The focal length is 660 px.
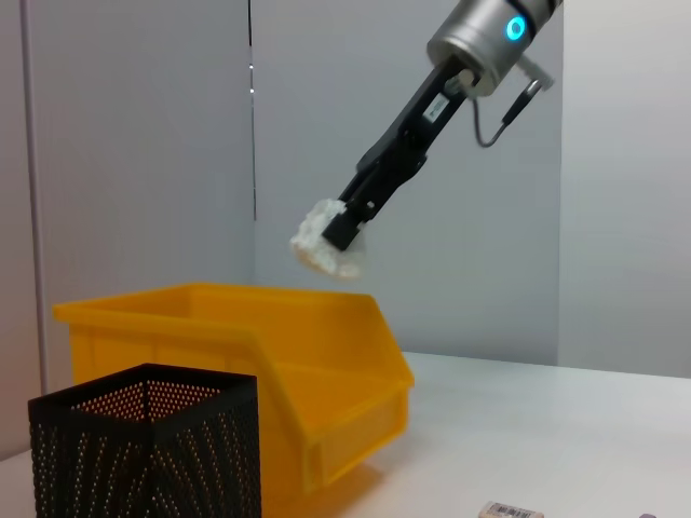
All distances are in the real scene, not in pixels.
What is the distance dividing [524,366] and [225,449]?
0.522m

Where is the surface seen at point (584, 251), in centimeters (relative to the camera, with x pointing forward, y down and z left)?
(237.8, -3.4, -88.5)

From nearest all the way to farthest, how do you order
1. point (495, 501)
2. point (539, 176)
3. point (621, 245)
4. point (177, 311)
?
1. point (495, 501)
2. point (177, 311)
3. point (539, 176)
4. point (621, 245)

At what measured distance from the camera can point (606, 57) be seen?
2174 mm

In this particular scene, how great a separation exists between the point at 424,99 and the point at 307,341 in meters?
0.202

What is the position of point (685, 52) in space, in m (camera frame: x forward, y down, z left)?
(2.086, -0.659, -1.090)

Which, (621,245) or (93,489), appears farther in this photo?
(621,245)

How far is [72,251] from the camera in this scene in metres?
0.579

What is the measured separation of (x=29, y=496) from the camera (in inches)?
17.22

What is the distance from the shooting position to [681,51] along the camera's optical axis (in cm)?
209.0

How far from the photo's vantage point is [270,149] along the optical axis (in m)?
0.888

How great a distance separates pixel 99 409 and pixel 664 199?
2276 millimetres

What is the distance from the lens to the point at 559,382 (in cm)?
68.0

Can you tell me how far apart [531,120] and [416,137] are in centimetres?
38.4

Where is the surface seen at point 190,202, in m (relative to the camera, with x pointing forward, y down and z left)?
(0.755, -0.068, 0.169)

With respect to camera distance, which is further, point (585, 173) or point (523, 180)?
point (585, 173)

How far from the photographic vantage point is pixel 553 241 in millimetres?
778

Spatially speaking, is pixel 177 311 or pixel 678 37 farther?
pixel 678 37

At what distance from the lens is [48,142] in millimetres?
551

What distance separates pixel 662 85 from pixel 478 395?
186.9 centimetres

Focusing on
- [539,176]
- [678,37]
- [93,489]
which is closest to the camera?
[93,489]

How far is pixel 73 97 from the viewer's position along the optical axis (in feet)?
1.893

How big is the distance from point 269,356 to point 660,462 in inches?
11.94
